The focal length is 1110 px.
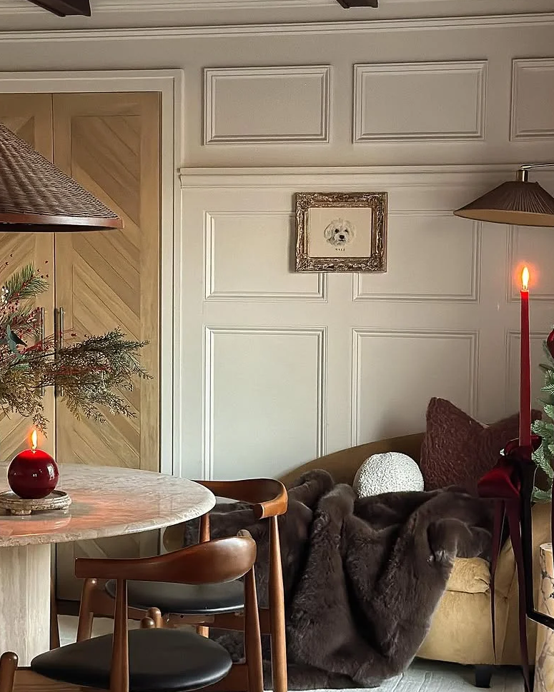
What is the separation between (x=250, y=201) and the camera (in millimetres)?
5019

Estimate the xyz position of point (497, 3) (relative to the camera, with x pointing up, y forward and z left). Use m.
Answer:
(1.48, 4.75, -0.95)

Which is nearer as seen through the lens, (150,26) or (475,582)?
(475,582)

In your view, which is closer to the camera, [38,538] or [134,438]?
[38,538]

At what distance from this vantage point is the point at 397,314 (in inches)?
194

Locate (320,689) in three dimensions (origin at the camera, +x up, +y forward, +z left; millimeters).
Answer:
(-1199, 3877, -152)

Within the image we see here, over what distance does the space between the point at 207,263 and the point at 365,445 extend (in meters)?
1.10

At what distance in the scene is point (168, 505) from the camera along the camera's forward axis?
9.07 ft

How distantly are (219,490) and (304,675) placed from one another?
0.95 m

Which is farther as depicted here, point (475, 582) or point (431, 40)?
point (431, 40)

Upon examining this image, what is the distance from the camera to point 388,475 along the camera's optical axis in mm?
4429

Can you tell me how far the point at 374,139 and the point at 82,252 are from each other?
145 cm

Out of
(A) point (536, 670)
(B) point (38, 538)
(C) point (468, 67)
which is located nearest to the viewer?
(B) point (38, 538)

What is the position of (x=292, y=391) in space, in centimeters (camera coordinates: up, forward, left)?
(-21, 505, -7)

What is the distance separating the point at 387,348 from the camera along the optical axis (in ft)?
16.2

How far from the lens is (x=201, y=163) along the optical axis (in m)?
5.07

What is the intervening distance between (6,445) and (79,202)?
3.00 meters

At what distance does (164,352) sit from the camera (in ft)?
16.9

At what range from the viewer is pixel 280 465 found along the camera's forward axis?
16.6 feet

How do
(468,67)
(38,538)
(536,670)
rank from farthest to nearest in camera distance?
(468,67) > (536,670) > (38,538)

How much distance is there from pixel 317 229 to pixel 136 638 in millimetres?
2637

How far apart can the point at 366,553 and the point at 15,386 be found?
5.55 ft

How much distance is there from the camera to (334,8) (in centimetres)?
490
